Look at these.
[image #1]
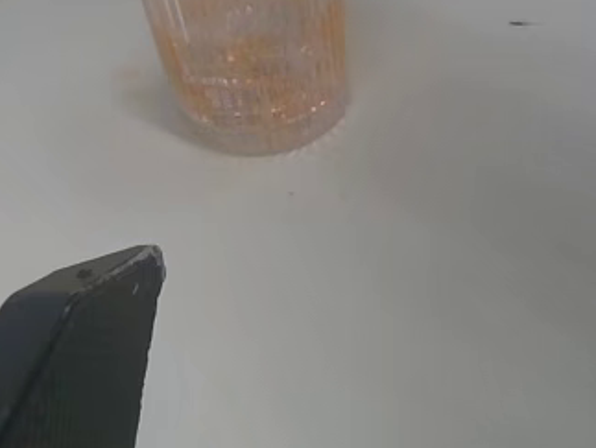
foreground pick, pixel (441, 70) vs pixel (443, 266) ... pixel (443, 266)
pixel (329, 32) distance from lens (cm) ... 24
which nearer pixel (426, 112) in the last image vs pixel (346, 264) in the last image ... pixel (346, 264) in the last image
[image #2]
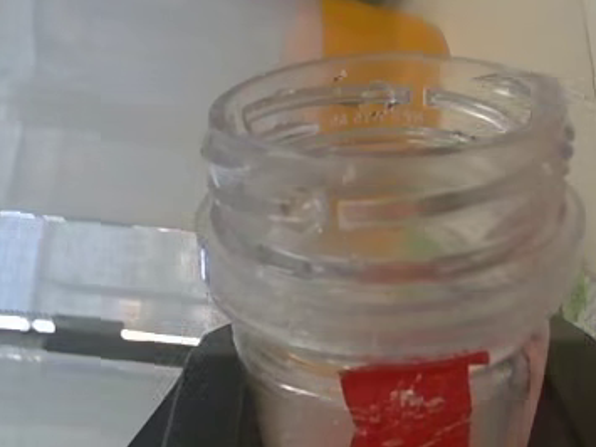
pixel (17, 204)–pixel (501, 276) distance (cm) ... 34
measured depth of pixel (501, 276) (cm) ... 6
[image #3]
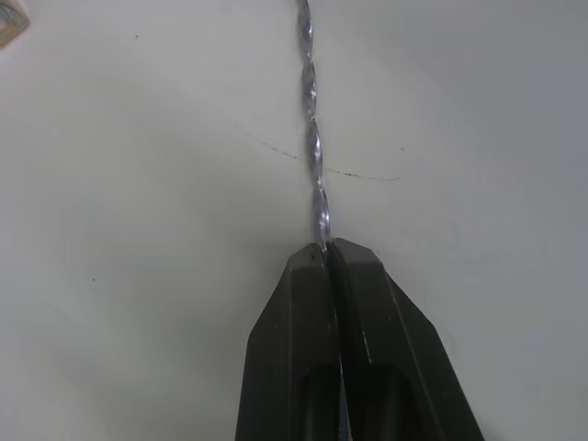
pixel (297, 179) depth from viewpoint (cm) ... 11
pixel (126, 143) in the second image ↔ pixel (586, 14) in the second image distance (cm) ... 22
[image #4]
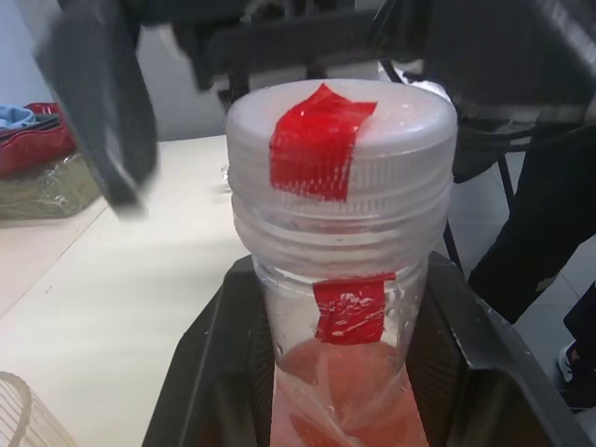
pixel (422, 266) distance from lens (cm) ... 6
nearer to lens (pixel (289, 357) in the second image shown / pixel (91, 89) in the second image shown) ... pixel (289, 357) in the second image shown
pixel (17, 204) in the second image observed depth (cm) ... 35
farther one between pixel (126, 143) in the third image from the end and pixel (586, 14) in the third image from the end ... pixel (126, 143) in the third image from the end
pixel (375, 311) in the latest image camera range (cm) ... 6
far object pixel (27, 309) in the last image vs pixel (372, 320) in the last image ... pixel (27, 309) in the last image
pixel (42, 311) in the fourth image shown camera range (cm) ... 32
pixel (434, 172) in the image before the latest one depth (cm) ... 10
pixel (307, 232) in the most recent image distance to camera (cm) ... 6
